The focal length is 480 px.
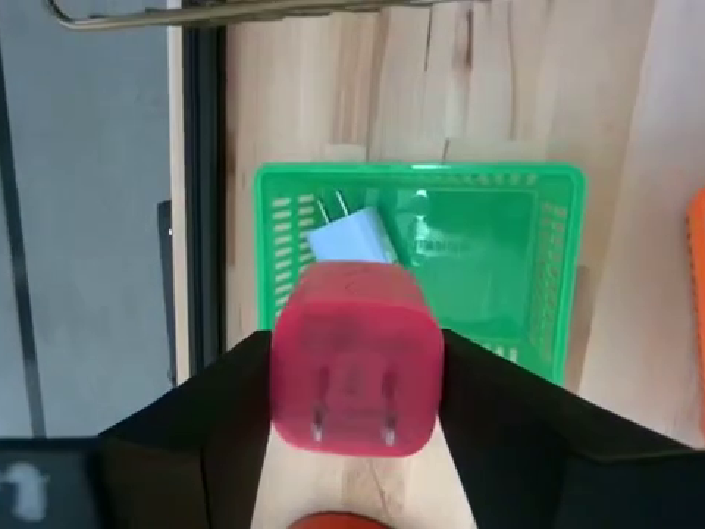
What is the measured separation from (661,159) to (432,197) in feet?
0.355

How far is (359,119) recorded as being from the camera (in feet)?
0.900

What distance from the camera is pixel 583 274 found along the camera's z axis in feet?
0.847

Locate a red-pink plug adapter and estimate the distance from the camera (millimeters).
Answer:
(356,353), 91 millimeters

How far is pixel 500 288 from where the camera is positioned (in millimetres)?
269

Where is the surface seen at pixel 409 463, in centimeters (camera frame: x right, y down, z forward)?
(3.7, 13.1, 31.5)

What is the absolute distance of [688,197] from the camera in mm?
238

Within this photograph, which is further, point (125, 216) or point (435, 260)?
point (125, 216)

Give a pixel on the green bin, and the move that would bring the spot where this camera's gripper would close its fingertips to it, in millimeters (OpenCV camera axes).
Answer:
[279,206], offset (-41, -52, 148)

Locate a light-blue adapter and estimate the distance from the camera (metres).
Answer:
(353,234), 0.256 metres

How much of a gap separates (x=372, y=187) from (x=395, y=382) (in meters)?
0.192

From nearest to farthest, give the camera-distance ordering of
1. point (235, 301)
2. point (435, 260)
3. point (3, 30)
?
point (435, 260)
point (235, 301)
point (3, 30)

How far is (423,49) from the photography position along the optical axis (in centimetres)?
25.6

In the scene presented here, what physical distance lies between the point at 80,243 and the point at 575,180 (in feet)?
4.244

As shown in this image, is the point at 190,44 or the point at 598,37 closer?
the point at 598,37

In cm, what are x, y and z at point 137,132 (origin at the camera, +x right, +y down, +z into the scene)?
(-51.0, -31.1, 108.6)

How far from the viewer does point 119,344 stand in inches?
49.02

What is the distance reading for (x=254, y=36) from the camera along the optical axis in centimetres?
28.2

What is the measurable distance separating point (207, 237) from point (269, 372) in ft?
0.760

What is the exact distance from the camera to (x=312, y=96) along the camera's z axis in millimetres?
279
